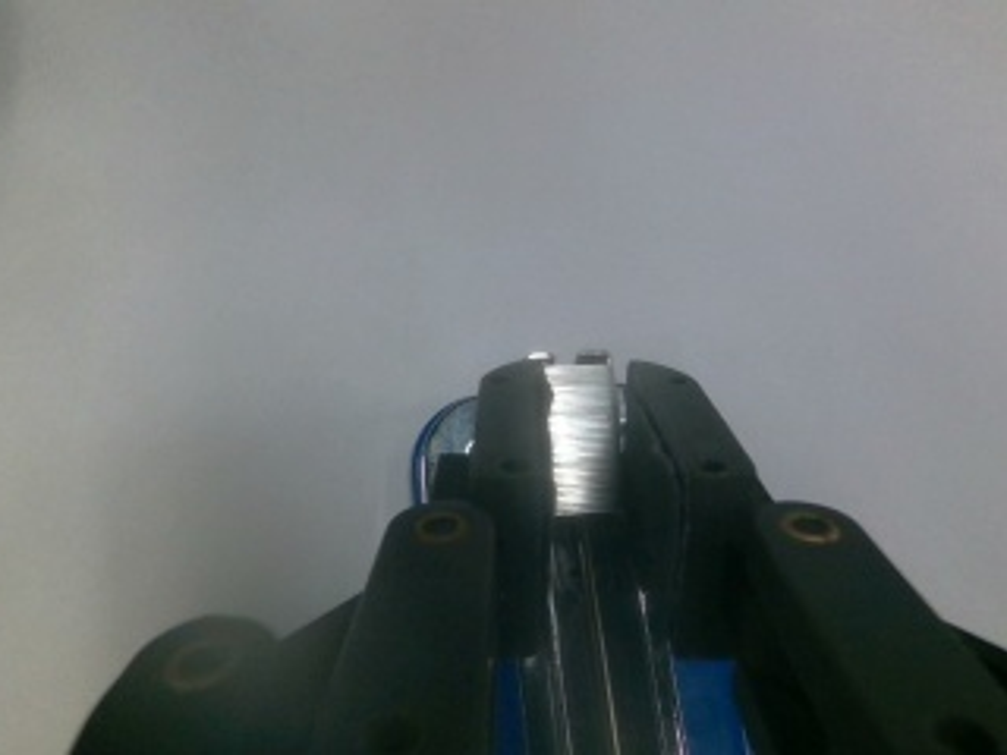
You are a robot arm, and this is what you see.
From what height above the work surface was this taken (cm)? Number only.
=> 14.3
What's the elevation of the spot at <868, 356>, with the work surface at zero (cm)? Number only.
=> 0.0
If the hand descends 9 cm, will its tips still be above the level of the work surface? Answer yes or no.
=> no
